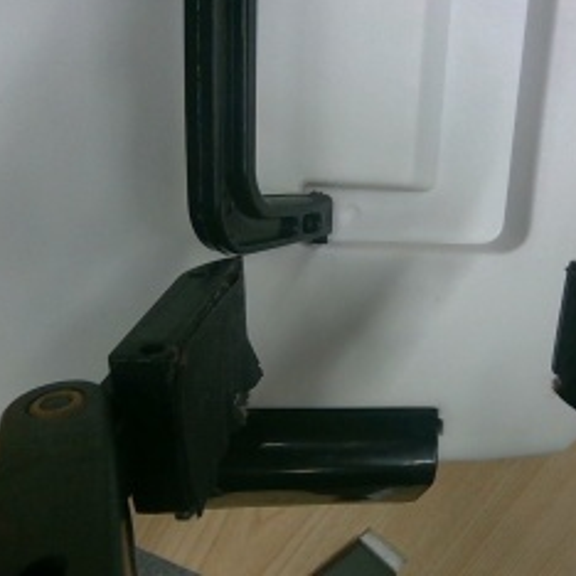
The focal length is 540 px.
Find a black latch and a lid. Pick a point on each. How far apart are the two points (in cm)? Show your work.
Black latch: pixel (336, 456), depth ≈ 14.1 cm
Lid: pixel (424, 121), depth ≈ 13.3 cm
Difference across the image ≈ 8.9 cm
Depth difference = 14.1 − 13.3 = 0.8 cm
Straight-line distance = √(difference across the image² + depth difference²) = √(8.9² + 0.8²) = 8.9 cm
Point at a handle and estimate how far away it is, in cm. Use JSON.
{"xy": [225, 146], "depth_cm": 7.9}
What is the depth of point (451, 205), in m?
0.139
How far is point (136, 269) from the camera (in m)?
0.133
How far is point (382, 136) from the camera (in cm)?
13.3
